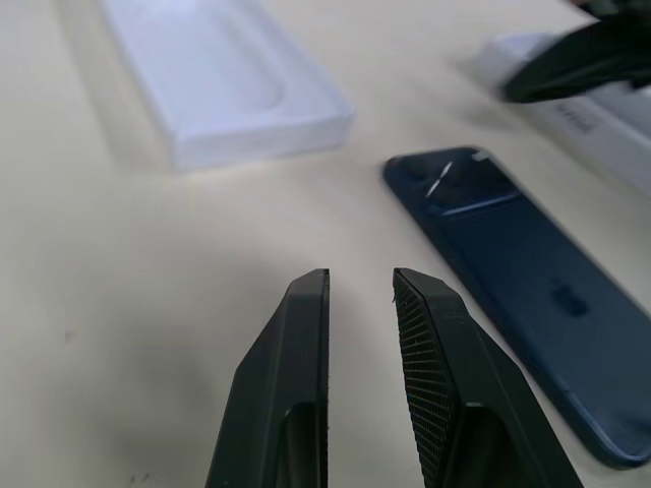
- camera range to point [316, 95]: 21.7 cm
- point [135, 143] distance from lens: 17.1 cm
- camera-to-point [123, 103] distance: 18.4 cm
